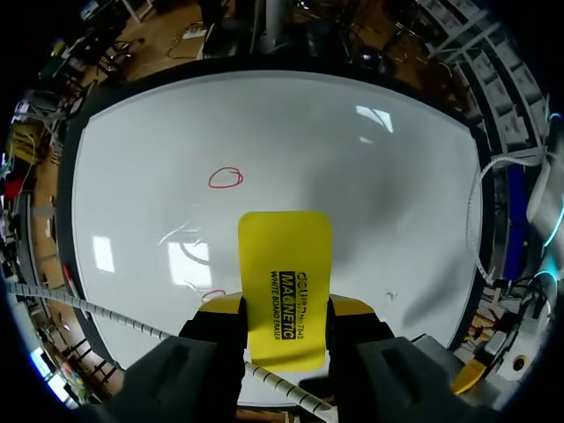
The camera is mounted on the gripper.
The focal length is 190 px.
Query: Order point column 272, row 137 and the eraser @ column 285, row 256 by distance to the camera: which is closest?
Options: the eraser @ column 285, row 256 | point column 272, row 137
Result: the eraser @ column 285, row 256
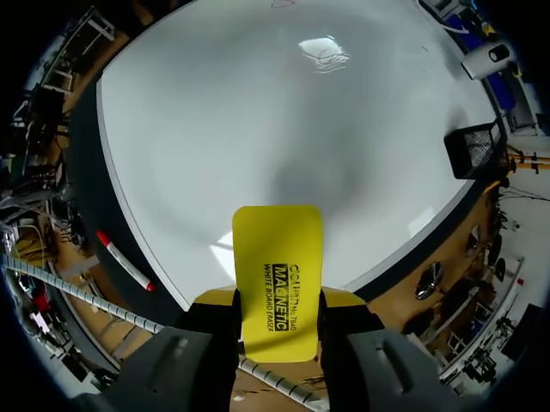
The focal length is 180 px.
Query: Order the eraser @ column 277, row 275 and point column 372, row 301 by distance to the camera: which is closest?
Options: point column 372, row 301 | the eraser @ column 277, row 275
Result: the eraser @ column 277, row 275
